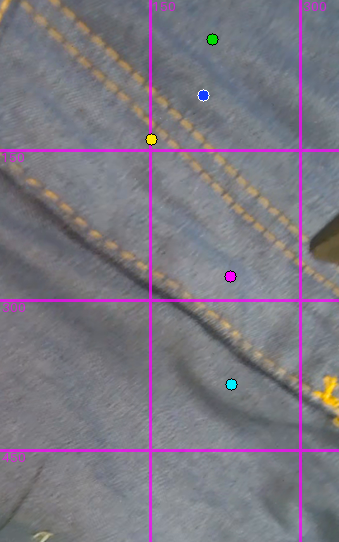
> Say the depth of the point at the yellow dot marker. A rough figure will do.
Close to 0.15 m.
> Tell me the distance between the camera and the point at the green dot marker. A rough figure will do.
0.16 m.
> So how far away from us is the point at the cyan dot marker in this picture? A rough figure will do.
That's 0.17 m.
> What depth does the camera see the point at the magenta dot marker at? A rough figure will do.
Its depth is about 0.16 m.
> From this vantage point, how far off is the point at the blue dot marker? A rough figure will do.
Roughly 0.16 m.
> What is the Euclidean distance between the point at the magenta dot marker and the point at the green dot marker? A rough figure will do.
My estimate is 0.07 m.
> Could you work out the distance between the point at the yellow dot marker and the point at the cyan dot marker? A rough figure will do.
Roughly 0.09 m.
